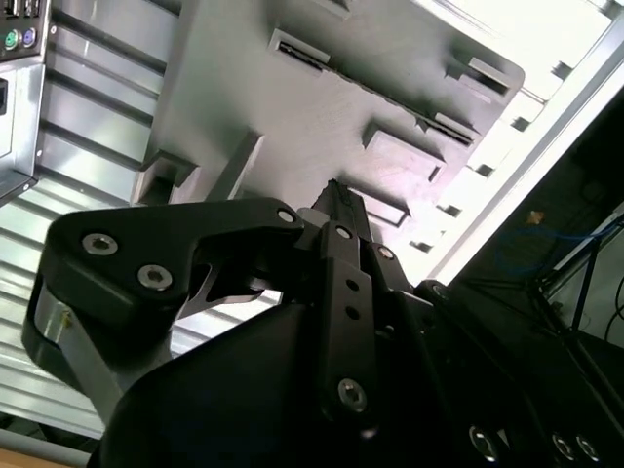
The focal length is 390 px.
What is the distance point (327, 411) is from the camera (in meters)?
0.062

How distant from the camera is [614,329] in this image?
1.315 metres

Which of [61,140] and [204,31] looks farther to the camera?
[61,140]

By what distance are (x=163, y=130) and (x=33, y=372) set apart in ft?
1.162

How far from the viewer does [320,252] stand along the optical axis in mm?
114

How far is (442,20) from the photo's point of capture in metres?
0.235

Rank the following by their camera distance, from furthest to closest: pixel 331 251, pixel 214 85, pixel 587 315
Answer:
pixel 587 315 > pixel 214 85 > pixel 331 251

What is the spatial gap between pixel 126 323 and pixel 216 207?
0.043 m

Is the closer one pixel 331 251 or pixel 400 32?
pixel 331 251

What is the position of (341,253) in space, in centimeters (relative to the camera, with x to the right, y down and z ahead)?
(0.9, 0.7, 11.2)

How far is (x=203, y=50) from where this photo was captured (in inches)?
9.79

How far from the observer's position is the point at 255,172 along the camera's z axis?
0.954 ft

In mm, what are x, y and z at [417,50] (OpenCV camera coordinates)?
(68, -114, 243)

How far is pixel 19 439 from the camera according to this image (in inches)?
32.70

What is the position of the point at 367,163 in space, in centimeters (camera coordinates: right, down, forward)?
(4.1, -4.9, 28.4)

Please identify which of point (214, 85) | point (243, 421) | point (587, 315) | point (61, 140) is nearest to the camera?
point (243, 421)

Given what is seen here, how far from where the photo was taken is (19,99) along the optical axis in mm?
260

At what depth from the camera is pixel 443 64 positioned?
247 millimetres

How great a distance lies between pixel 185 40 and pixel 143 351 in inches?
9.08

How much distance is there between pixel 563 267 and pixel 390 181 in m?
1.131

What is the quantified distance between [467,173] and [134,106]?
0.250 m

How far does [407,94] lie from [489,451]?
0.767 feet

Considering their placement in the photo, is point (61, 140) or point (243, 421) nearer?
point (243, 421)
